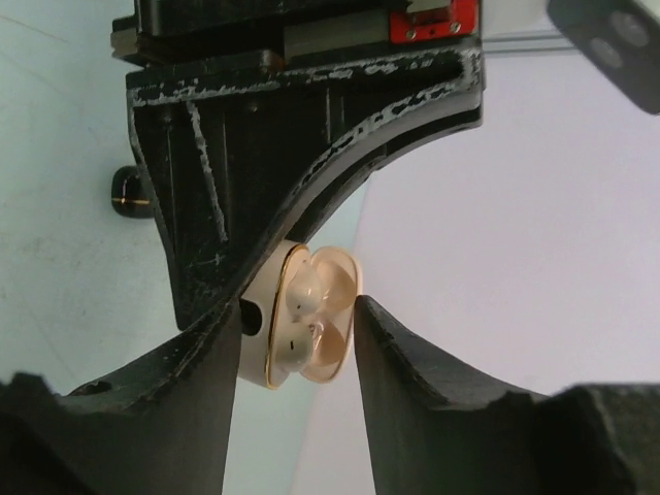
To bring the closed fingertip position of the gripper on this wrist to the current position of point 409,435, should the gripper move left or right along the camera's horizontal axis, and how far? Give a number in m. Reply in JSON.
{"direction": "right", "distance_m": 0.025}

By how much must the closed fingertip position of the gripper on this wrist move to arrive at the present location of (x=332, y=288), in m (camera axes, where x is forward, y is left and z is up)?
(0.016, -0.013, 0.003)

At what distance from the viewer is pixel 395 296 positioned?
81.5 cm

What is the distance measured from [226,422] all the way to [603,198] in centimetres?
79.3

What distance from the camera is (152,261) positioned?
1.345 feet

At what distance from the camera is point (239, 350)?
0.478 ft

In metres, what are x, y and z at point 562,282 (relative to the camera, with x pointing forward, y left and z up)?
(0.732, -0.368, -0.055)

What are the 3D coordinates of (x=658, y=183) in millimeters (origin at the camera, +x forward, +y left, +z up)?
(727, -510, 101)

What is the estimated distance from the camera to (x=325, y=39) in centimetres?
11.3

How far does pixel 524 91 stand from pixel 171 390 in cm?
91.8

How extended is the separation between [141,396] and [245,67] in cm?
8.5

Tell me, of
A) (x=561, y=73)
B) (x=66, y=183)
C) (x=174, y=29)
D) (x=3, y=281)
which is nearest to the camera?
(x=174, y=29)

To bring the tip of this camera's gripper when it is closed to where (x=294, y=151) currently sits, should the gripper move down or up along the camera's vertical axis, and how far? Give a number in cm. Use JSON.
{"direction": "up", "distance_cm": 4.5}

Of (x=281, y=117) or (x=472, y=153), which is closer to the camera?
(x=281, y=117)

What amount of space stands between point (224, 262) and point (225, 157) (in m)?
0.034

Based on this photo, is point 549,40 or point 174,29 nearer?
point 174,29

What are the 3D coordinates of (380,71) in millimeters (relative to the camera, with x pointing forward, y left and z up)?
(105, -11, 41)

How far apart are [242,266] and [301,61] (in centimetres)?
6.3

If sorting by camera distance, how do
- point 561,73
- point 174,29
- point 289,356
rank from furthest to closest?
point 561,73, point 289,356, point 174,29

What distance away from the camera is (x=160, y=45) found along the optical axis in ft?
0.391

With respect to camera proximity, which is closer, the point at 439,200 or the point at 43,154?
the point at 43,154

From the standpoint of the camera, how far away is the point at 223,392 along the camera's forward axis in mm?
115

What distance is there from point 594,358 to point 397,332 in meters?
0.707

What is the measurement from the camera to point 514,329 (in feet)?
2.412

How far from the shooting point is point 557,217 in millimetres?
762

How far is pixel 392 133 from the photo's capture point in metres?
0.120

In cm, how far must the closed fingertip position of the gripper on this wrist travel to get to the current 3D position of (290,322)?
0.8
